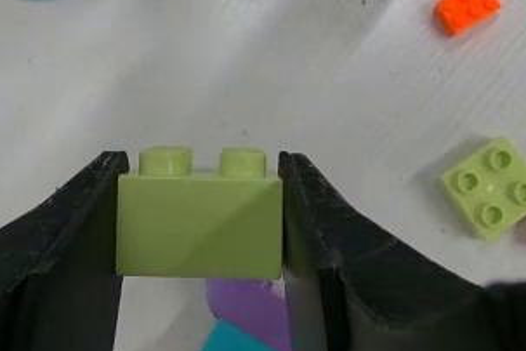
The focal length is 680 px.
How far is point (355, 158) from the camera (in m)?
0.303
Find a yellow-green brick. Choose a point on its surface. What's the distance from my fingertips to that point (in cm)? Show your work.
Where the fingertips would meet: pixel (200, 167), depth ~ 14.9 cm
Yellow-green brick: pixel (190, 223), depth ~ 12.9 cm
Forward = object depth - fingertip depth = 12.9 - 14.9 = -2.0 cm
Right of the fingertips ~ -0.1 cm
Down from the fingertips ~ 0.8 cm
Total distance = sqrt(forward**2 + right**2 + down**2) = sqrt((-2.0)**2 + (-0.1)**2 + 0.8**2) = 2.2 cm
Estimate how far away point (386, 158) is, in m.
0.301
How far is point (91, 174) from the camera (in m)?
0.128
